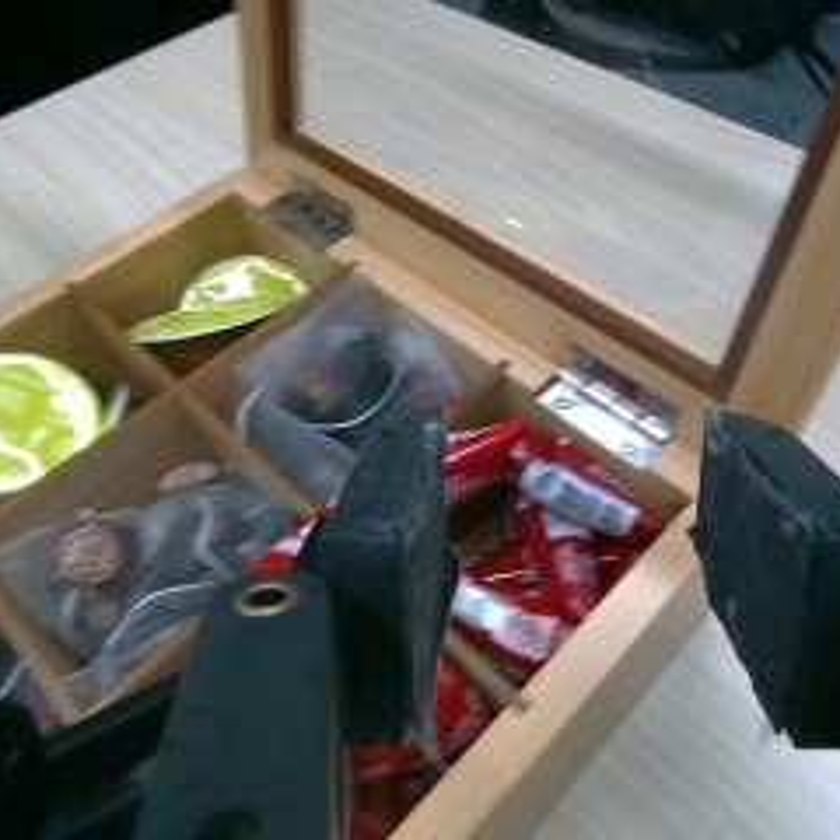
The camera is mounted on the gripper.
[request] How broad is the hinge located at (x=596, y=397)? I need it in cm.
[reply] 2.0cm
